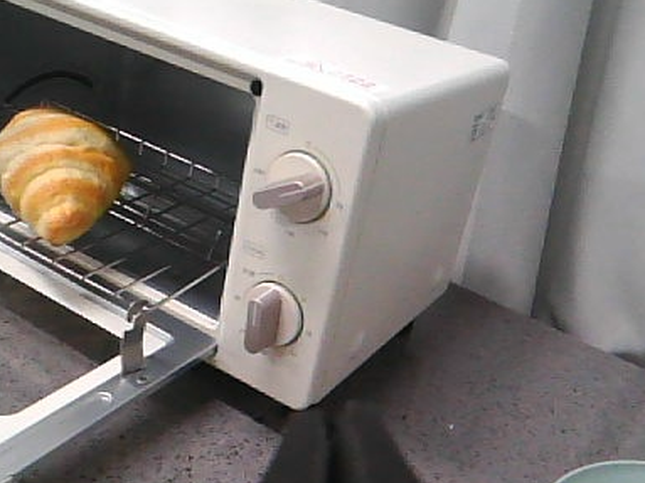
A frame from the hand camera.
quick check: the spot at pixel (209, 125) or the spot at pixel (373, 34) closer to cam?
The spot at pixel (373, 34)
Camera distance of the spot at pixel (399, 0)?
69.1 cm
Depth to the spot at pixel (160, 142), please.
71.2 cm
How far does the spot at pixel (268, 450) lie from the point of view of this shot?
47.0 cm
Could you estimate how far the spot at pixel (285, 222) is from the camera?
42.7 cm
How far into the scene is the spot at pixel (501, 169), counting from the camera?
66.1 cm
How far apart are the spot at pixel (285, 222) and the spot at pixel (160, 142) in real space, point to point?
31.8 cm
